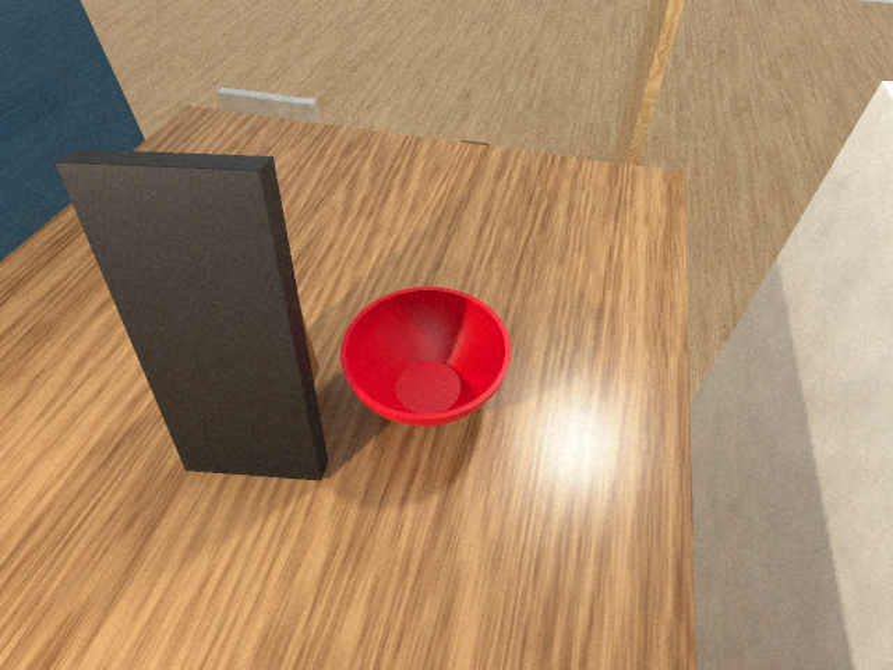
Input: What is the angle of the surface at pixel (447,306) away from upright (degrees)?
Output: 22
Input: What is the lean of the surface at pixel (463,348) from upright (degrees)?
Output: 40
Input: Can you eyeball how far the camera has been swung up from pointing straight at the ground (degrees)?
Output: 41
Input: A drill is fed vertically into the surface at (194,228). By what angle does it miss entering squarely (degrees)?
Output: 77
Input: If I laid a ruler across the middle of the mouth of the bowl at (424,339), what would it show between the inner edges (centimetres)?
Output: 12.8
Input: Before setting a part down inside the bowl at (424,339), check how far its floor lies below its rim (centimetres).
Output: 5.6
